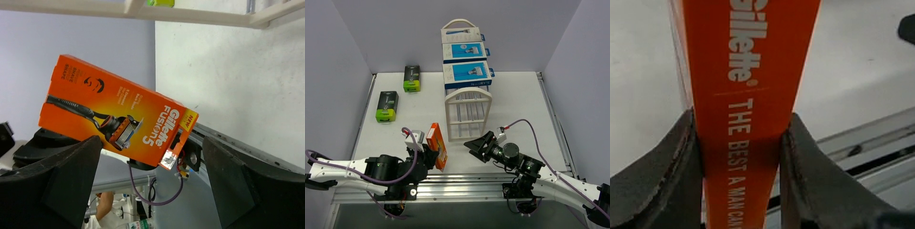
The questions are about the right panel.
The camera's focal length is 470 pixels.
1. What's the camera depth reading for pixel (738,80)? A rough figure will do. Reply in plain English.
I'd estimate 4 inches.
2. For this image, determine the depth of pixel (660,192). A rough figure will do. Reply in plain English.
3 inches from the camera.
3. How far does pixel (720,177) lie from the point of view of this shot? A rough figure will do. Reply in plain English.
About 6 inches from the camera.
